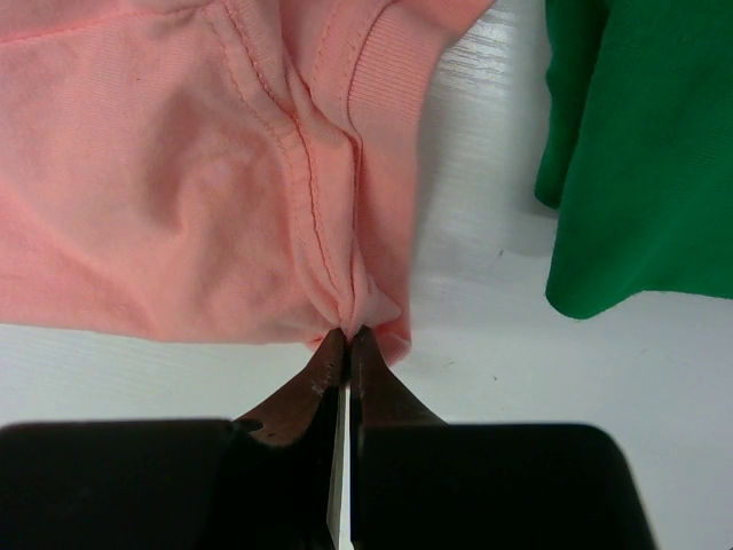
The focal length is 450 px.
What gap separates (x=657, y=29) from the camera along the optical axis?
0.08 m

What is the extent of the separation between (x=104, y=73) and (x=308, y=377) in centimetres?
9.4

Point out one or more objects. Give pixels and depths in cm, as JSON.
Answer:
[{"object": "green shirt", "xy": [641, 149], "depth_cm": 9.1}]

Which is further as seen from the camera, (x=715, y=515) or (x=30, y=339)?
(x=715, y=515)

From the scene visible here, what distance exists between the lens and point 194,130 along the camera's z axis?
123mm

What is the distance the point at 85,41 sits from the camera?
0.373 feet

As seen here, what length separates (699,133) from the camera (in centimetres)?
8.7

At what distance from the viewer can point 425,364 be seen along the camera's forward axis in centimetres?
17.7

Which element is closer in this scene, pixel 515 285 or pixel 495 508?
pixel 495 508

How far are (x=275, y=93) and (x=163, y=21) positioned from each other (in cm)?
3.1

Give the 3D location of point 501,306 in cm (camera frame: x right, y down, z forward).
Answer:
(4.8, 1.0, 16.3)

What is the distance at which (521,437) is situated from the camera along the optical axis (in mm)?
33

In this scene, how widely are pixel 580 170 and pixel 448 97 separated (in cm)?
4.6

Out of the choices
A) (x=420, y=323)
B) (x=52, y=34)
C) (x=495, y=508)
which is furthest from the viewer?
(x=420, y=323)

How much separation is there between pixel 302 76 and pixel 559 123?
67 mm

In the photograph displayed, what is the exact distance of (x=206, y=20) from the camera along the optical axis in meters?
0.11

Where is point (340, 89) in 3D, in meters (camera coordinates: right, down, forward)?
(-0.007, -0.048, 0.115)

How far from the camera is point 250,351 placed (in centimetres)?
17.7
